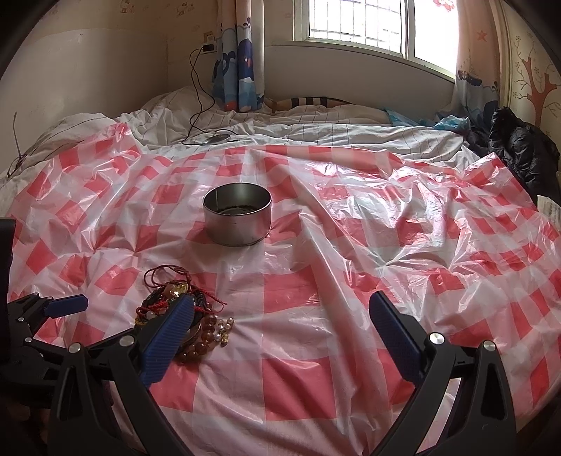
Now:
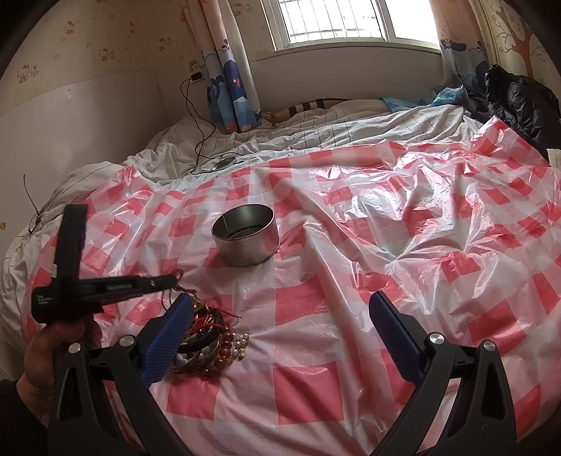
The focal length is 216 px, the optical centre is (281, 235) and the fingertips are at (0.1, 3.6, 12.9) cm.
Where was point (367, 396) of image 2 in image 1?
[360, 394]
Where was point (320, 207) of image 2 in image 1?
[317, 199]
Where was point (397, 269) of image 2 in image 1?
[386, 274]
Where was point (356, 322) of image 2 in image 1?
[353, 319]
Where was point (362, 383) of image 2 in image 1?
[355, 381]
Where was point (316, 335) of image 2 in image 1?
[308, 328]
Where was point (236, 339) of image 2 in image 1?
[218, 323]
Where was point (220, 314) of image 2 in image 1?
[203, 296]
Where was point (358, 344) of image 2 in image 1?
[354, 341]
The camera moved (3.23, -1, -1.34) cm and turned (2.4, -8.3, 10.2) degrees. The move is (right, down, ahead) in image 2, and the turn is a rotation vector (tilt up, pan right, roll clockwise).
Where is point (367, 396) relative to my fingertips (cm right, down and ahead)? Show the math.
Match in image 1: (360, 394)
Lens distortion: too large to triangulate
Depth by eye ≈ 11.9 cm
Right of the camera ≈ 6.4 cm
Down from the camera ≈ 12.1 cm
Offset = (right, down, depth) − fingertips = (6.4, 12.1, 11.9) − (0.1, 3.6, 12.9) = (6.3, 8.5, -1.0) cm
Would closing now pinch that exact spot? no
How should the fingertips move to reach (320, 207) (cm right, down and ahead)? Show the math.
Match in image 1: (317, 199)
Lens distortion: small
With the camera's turn undone = (317, 199) rotated by (-2.4, 8.3, -10.2) degrees = (343, 198)
Disparity in x = 343 − 320 = 23 px
Pixels from centre = 343 − 281 = 62 px
Depth = (focal length × move right − pixels from centre × move ahead) ÷ disparity = (216 × 3.23 − 62 × (-1.34)) ÷ 23 = (697.68 − (-83.08)) ÷ 23 = 780.76 ÷ 23 = 33.9 cm
Right of the camera = (x − centre x) × depth ÷ focal length = (320 − 281) × 33.9 ÷ 216 = 6.1 cm
Down from the camera = (y − centre y) × depth ÷ focal length = (207 − 235) × 33.9 ÷ 216 = -4.4 cm
Offset = (right, down, depth) − fingertips = (6.1, -4.4, 33.9) − (0.1, 3.6, 12.9) = (6.0, -8.0, 21.0) cm
Would closing now pinch that exact spot? no
